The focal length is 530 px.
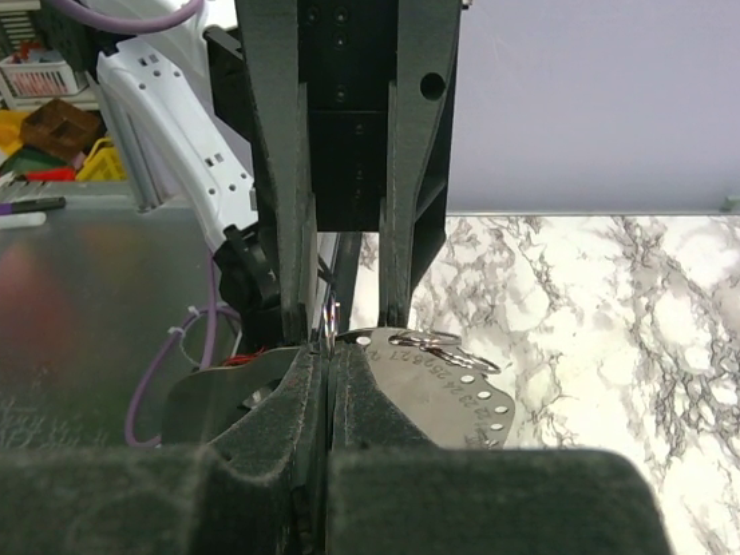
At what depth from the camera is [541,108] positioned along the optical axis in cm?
68.3

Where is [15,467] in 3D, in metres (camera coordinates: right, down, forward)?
(-0.022, 0.012, 0.032)

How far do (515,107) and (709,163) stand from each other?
282mm

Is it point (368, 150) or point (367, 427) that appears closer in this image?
point (367, 427)

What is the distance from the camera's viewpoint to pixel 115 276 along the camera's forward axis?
0.668m

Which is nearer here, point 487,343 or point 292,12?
point 292,12

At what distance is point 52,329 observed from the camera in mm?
598

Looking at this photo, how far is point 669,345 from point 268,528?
1.898ft

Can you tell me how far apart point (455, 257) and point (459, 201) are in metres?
0.149

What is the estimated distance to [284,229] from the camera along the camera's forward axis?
155 mm

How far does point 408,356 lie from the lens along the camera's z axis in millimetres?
144

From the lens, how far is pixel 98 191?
824 mm

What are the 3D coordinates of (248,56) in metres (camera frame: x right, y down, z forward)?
(-0.039, -0.070, 0.167)

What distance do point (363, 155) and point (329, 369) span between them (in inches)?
4.30

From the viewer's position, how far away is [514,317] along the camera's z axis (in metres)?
0.575

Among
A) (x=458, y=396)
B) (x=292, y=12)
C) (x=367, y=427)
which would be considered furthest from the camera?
(x=292, y=12)

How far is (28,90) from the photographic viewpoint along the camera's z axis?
2196 millimetres

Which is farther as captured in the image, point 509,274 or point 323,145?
point 509,274

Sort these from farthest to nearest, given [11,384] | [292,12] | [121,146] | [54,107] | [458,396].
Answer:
[54,107], [121,146], [11,384], [292,12], [458,396]

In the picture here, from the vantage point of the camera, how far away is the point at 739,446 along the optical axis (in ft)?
1.461

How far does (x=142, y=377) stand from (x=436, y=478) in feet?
1.849

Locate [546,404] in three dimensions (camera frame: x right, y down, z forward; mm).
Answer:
(164, 118, 487)

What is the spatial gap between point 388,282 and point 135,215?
722 mm
